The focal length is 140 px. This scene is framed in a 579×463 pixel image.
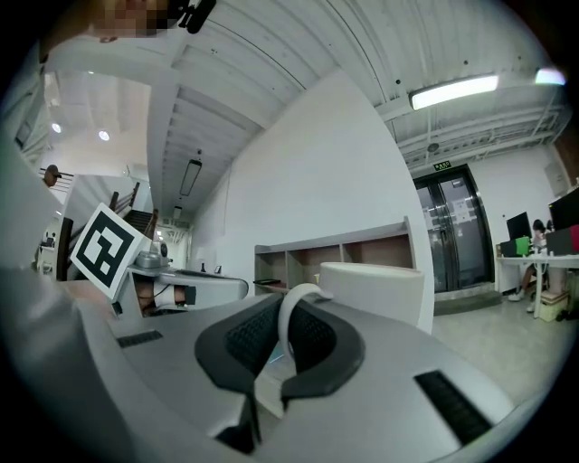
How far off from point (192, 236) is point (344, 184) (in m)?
4.390

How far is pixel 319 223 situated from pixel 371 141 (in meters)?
0.544

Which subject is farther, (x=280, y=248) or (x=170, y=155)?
(x=170, y=155)

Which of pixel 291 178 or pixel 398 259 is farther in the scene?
pixel 291 178

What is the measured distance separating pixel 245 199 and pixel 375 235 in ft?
4.358

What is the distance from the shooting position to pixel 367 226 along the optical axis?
1.893 feet

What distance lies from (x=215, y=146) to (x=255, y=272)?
2.033 metres

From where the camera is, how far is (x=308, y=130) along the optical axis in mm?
938

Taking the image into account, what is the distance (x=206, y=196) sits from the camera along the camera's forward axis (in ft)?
9.976

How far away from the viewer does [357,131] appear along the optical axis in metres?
0.656

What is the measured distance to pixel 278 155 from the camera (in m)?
1.167

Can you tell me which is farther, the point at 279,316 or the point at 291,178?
the point at 291,178

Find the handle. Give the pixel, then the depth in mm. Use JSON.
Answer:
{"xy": [283, 318], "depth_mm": 93}

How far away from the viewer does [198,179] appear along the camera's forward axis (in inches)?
96.50

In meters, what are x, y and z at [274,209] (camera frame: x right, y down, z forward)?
(-0.110, -0.153, 1.067)

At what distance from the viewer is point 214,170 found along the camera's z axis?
89.91 inches

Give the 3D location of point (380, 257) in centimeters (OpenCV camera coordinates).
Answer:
(39.6, 12.3, 52.0)

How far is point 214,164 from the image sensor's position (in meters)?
2.144
